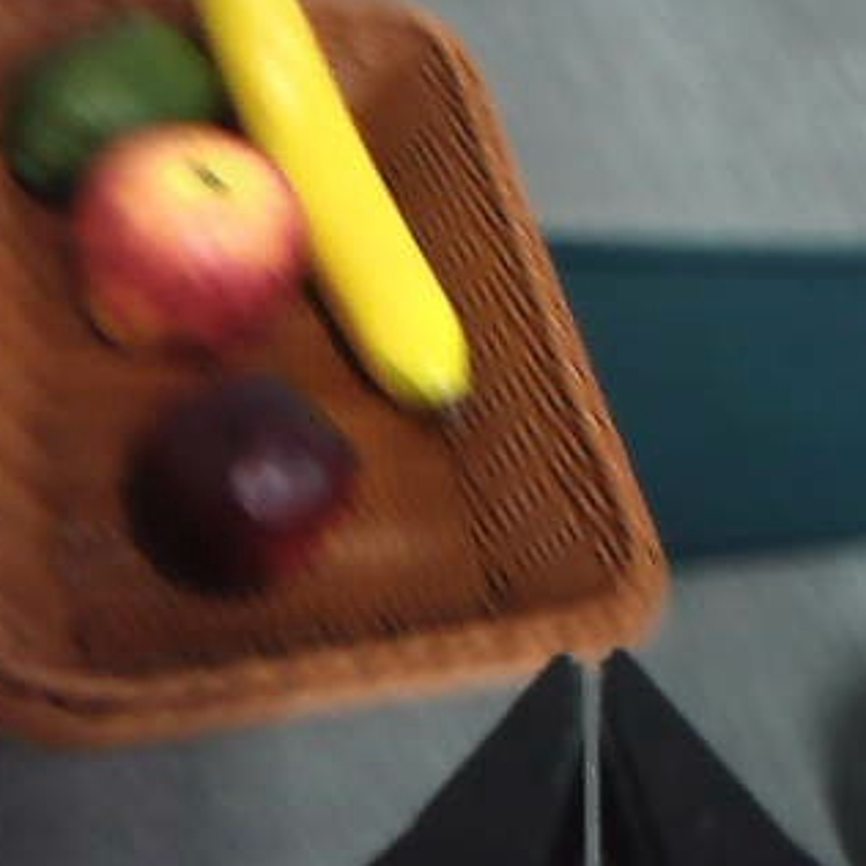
I'd like to know the width of the red apple.
a) 6.8 cm
b) 4.0 cm
c) 11.7 cm
Answer: a) 6.8 cm
distance camera the flat dark tray
a) 26.7 cm
b) 54.7 cm
c) 111.9 cm
d) 13.1 cm
Answer: b) 54.7 cm
Estimate the real-world distance between the yellow banana @ x=319, y=160 and the red apple @ x=184, y=231.
a) 5.0 cm
b) 7.6 cm
Answer: b) 7.6 cm
Which is more close to camera, the green fruit or the brown wicker basket?
a) the green fruit
b) the brown wicker basket
Answer: b) the brown wicker basket
